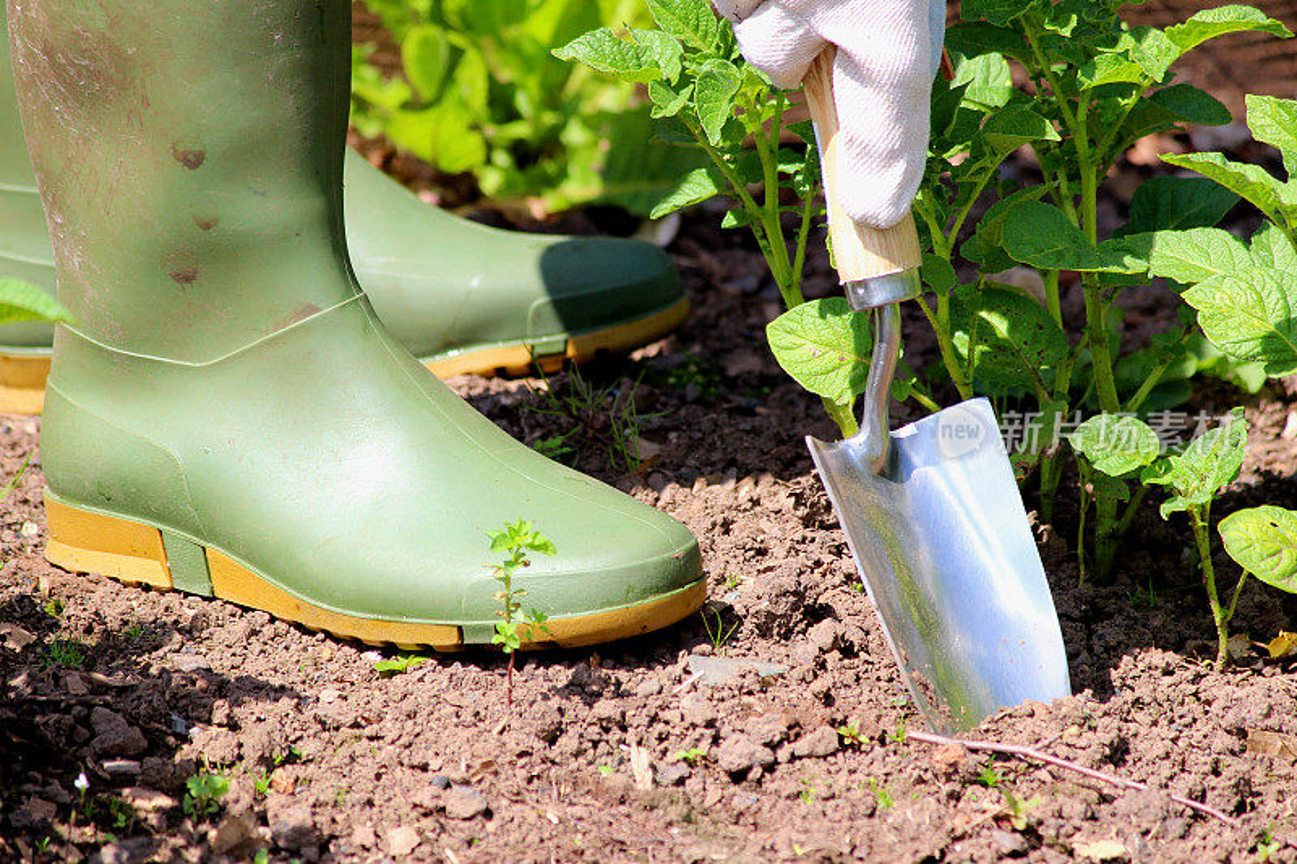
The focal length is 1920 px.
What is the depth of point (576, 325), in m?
1.10
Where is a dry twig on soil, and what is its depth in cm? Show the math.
Pixel: (1067, 765)
Edge pixels: (905, 733), (1236, 821)
Size in pixels = √((1236 − 905)² + (821 − 733)²) = 342 px
Real size ≈ 13.6 cm
Depth = focal length × real size / size in pixels = 1920 × 13.6 / 342 = 76.4 cm
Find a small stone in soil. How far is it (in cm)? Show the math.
Pixel: (728, 668)
Edge pixels: (689, 668), (787, 668)
Size in pixels = 787 − 689 = 98 px
Real size ≈ 4.1 cm
Depth = focal length × real size / size in pixels = 1920 × 4.1 / 98 = 80.3 cm
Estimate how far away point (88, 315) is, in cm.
84.0
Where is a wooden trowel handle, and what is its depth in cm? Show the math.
Pixel: (842, 227)
Edge pixels: (811, 64), (881, 274)
Size in pixels = √((881 − 811)² + (274 − 64)²) = 221 px
Real size ≈ 9.1 cm
Depth = focal length × real size / size in pixels = 1920 × 9.1 / 221 = 79.1 cm
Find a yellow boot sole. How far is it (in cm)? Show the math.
Pixel: (255, 592)
Edge pixels: (46, 548), (693, 611)
Size in pixels = √((693 − 46)² + (611 − 548)²) = 650 px
Real size ≈ 29.0 cm
Depth = focal length × real size / size in pixels = 1920 × 29.0 / 650 = 85.7 cm
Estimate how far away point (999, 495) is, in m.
0.84
